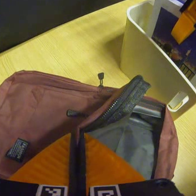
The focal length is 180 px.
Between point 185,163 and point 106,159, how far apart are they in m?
0.339

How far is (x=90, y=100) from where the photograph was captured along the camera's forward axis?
1.110 feet

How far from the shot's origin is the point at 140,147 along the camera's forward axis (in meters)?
0.331

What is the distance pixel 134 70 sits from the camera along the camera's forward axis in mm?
421

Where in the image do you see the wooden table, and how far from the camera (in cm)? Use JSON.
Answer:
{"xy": [50, 51], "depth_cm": 48.3}

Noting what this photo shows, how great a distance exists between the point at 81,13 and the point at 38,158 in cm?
53.0

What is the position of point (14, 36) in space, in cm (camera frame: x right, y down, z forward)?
(-22.6, -18.5, 41.8)

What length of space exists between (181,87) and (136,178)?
0.897 ft

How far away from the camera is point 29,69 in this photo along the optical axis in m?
0.450

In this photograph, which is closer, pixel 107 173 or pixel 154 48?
pixel 107 173

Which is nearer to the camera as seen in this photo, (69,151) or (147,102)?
(69,151)

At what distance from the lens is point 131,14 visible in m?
0.330

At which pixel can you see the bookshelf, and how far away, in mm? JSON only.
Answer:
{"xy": [150, 63], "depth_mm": 356}

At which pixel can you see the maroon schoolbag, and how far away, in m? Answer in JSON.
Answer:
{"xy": [27, 113], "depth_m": 0.308}

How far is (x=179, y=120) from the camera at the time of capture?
40.5 centimetres

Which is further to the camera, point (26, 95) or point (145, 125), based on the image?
point (145, 125)

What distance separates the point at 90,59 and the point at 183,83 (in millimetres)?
271

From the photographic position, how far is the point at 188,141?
1.237 ft

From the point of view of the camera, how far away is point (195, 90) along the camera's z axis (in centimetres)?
29.2

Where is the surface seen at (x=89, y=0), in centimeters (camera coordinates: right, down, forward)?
(-1.7, -33.3, 46.3)
